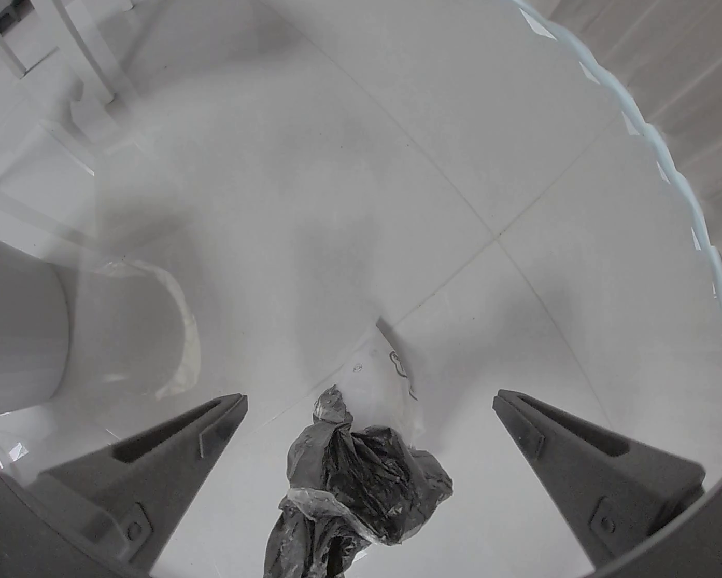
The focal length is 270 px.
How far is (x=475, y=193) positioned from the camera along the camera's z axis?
298 millimetres

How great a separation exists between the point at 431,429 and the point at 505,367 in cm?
10.6

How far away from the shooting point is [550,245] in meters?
0.303

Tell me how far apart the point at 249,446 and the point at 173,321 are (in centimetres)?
13.9

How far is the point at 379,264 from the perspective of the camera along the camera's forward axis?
26.9cm

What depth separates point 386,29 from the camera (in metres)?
0.334

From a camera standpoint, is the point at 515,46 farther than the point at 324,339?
Yes

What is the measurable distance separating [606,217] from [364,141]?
1.343ft

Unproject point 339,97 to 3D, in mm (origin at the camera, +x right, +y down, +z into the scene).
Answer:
(-30, -245, 295)

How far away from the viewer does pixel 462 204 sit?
0.961ft

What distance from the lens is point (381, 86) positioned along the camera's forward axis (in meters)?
0.307

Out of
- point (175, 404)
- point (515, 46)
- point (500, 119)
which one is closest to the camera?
point (175, 404)

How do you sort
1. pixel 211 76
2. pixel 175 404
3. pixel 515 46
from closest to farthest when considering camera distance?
pixel 175 404, pixel 211 76, pixel 515 46

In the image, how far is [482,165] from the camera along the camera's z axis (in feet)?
1.007

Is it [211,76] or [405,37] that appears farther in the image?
[405,37]

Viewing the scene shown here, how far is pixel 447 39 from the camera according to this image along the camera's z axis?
351mm

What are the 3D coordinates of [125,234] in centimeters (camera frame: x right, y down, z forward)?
(-26.2, -5.4, 23.6)

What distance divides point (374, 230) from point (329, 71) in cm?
24.5

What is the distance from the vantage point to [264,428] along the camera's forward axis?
9.14 inches

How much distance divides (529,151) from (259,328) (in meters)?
0.430

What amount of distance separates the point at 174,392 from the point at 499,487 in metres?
0.361

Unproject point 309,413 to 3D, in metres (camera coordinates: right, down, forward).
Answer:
(-0.049, 0.117, 0.240)
